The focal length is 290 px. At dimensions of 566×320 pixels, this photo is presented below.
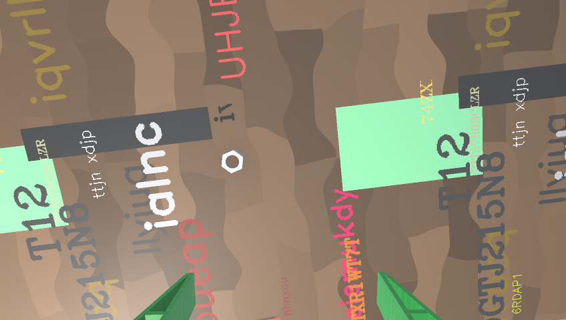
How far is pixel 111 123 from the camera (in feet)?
0.746

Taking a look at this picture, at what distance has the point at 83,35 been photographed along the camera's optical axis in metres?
0.217

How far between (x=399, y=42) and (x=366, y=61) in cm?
2.9

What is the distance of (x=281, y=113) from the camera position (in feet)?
0.753

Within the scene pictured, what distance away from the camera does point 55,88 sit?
222 mm

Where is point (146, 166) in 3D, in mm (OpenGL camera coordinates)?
(-110, -5, -234)

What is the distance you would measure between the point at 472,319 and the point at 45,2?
438 mm

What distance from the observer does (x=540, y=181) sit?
9.60 inches

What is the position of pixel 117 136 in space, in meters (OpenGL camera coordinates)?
(-0.131, 0.019, -0.229)

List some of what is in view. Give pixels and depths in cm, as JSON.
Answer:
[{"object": "nut", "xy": [229, 167], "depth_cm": 22.8}]

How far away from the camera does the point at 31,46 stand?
0.713 feet

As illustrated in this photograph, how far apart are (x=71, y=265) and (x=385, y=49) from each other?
1.028 feet

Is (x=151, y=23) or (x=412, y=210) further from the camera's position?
(x=412, y=210)

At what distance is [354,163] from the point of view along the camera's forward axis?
0.779ft

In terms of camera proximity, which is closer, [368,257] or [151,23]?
[151,23]

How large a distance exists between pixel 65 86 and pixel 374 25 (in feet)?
0.793

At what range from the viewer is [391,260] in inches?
9.91
